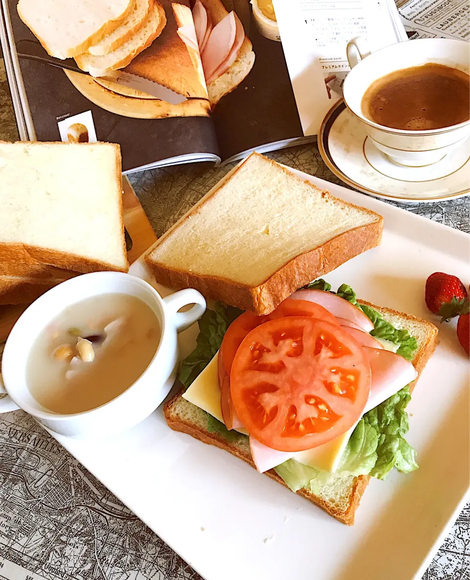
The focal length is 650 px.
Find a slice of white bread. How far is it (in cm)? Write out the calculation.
Pixel: (330, 492)
Endpoints: (214, 474), (435, 346)
Apparent size = √((435 − 214)² + (474 − 346)²) = 255 px
Real size ≈ 14.9 cm
Distance from the camera = focal length × real size ÷ apparent size = 650 × 14.9 ÷ 255 = 38.0 cm
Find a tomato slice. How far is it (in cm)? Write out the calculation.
Pixel: (298, 382)
Endpoints: (232, 398), (369, 366)
Apparent size = √((369 − 232)² + (398 − 366)²) = 141 px
Real size ≈ 7.5 cm
Distance from the camera = focal length × real size ÷ apparent size = 650 × 7.5 ÷ 141 = 34.6 cm
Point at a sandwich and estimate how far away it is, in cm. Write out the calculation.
Pixel: (291, 340)
Endpoints: (230, 174), (352, 523)
Apparent size = √((352 − 230)² + (523 − 174)²) = 370 px
Real size ≈ 21.5 cm
Distance from the camera = focal length × real size ÷ apparent size = 650 × 21.5 ÷ 370 = 37.8 cm
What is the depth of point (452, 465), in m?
0.354
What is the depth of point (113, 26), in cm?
51.7
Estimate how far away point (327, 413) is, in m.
0.341
